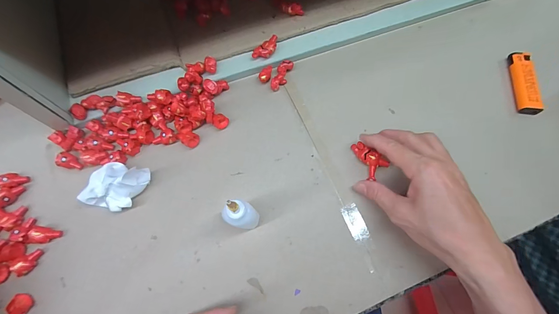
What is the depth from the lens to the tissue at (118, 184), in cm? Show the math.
Edges: (77, 198), (149, 170)
True size across the view ≈ 7.9 cm
Size in the image = √((149 - 77)² + (198 - 170)²) = 77 px
Focal length ≈ 290 px
Distance = focal length × true size / size in the image = 290 × 7.9 / 77 = 29.8 cm
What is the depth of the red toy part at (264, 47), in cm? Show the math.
Edges: (251, 56), (277, 38)
True size across the view ≈ 3.9 cm
Size in the image = √((277 - 251)² + (56 - 38)²) = 32 px
Distance = focal length × true size / size in the image = 290 × 3.9 / 32 = 35.3 cm
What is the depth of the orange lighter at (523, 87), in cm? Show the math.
Edges: (518, 52), (531, 114)
True size across the view ≈ 7.7 cm
Size in the image = √((531 - 518)² + (114 - 52)²) = 63 px
Distance = focal length × true size / size in the image = 290 × 7.7 / 63 = 35.4 cm
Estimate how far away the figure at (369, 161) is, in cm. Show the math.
Edges: (350, 146), (389, 165)
True size across the view ≈ 4.7 cm
Size in the image = √((389 - 350)² + (165 - 146)²) = 43 px
Distance = focal length × true size / size in the image = 290 × 4.7 / 43 = 31.7 cm
